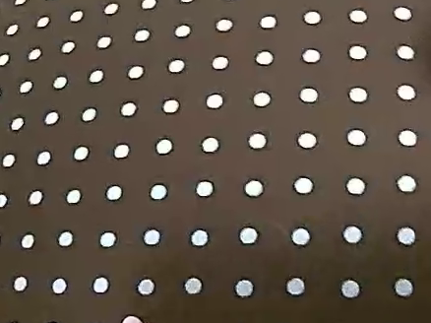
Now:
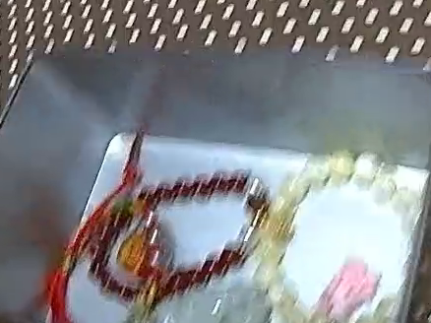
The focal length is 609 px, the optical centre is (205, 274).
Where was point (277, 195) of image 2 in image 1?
out of view
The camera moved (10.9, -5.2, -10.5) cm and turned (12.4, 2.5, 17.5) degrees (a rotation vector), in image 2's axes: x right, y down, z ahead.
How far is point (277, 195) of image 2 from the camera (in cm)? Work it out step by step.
Match in image 1: out of view, so can't triangulate
Depth: about 22.5 cm
